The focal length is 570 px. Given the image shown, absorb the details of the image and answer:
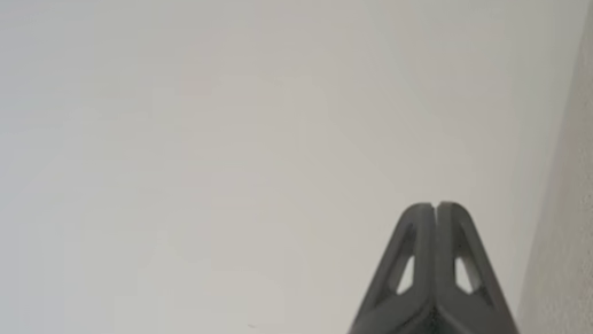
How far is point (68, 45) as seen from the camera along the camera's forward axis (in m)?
0.551

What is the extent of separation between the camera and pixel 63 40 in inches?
21.64

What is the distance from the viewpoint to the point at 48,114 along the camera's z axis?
1.909 feet

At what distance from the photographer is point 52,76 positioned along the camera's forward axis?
566 millimetres
